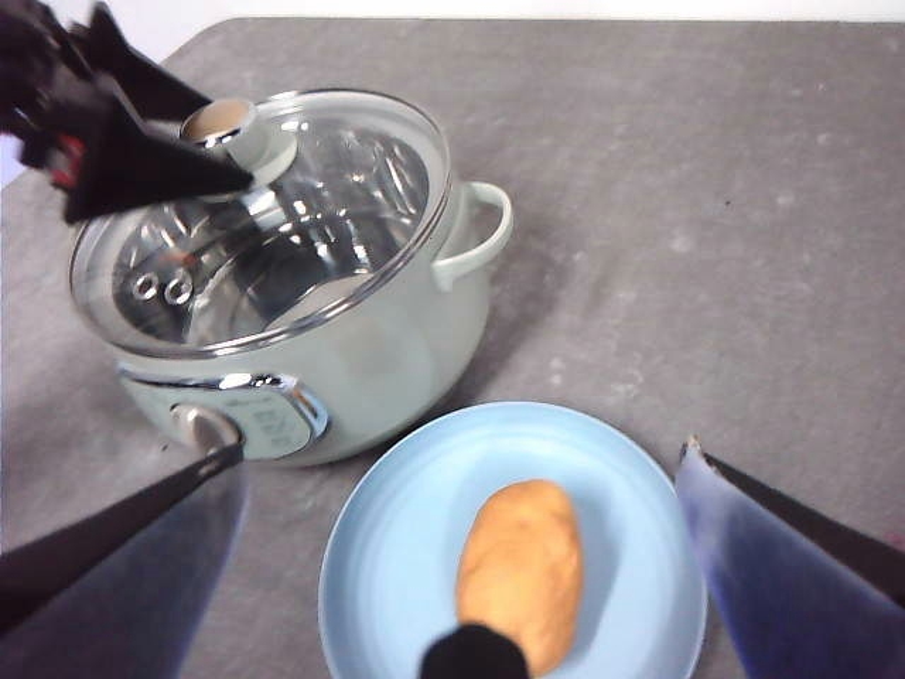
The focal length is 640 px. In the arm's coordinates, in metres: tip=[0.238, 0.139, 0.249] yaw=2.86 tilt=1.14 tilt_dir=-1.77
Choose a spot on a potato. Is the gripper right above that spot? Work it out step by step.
Potato: at (521, 567)
Where the gripper would land: below the image
Gap right in the image ~ -0.001 m
Gap up in the image ~ 0.054 m
Image right, in the arm's axes = (cos(yaw), sin(yaw)) = (cos(2.86), sin(2.86)) = (-0.961, 0.278)
Image up, in the arm's axes = (-sin(yaw), cos(yaw)) = (-0.278, -0.961)
Move = gap right * image right + gap up * image up = -0.001 * (-0.961, 0.278) + 0.054 * (-0.278, -0.961) = (-0.014, -0.052) m
Target = tip + move = (0.238, 0.139) + (-0.014, -0.052) = (0.224, 0.087) m
Length of the move = sqrt((-0.014)**2 + (-0.052)**2) = 0.054 m
Lined up (within 0.02 m)? 0.054 >= 0.02, so no
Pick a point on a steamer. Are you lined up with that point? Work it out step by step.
Steamer: at (410, 341)
Where the gripper would land: below the image
Gap right in the image ~ -0.055 m
Gap up in the image ~ 0.177 m
Image right, in the arm's axes = (cos(yaw), sin(yaw)) = (cos(2.86), sin(2.86)) = (-0.961, 0.278)
Image up, in the arm's axes = (-sin(yaw), cos(yaw)) = (-0.278, -0.961)
Move = gap right * image right + gap up * image up = -0.055 * (-0.961, 0.278) + 0.177 * (-0.278, -0.961) = (0.004, -0.185) m
Target = tip + move = (0.238, 0.139) + (0.004, -0.185) = (0.242, -0.046) m
Length of the move = sqrt(0.004**2 + (-0.185)**2) = 0.185 m
Lined up (within 0.02 m)? 0.185 >= 0.02, so no
